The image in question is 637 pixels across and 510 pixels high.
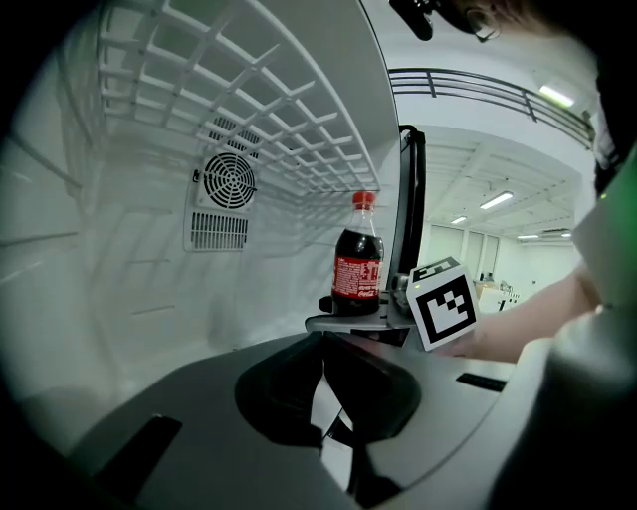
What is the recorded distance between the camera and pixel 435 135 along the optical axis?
123.4 cm

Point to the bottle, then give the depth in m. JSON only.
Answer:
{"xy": [357, 265], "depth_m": 0.159}

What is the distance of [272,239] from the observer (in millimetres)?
281

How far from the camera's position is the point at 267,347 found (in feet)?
0.26

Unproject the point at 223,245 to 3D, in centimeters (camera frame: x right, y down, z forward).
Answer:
(-14.3, -1.5, 20.1)

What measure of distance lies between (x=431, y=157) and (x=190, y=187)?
3.14 metres

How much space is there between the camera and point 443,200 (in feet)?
10.55

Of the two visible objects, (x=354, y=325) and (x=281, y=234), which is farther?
(x=281, y=234)

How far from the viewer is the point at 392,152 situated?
0.23m

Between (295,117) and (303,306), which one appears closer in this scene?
(295,117)

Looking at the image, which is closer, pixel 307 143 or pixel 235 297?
pixel 307 143

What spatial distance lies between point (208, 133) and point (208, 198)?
93mm

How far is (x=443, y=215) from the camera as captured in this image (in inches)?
166.47

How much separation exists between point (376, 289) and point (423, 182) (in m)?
0.24

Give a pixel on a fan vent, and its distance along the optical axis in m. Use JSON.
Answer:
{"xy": [226, 184], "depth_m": 0.177}

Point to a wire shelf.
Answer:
(248,99)

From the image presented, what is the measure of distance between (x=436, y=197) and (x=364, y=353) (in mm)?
4627

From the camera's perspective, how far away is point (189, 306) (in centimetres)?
16.5

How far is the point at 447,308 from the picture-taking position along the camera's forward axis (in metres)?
0.10

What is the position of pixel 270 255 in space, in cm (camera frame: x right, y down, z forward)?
(-9.6, 0.0, 28.3)
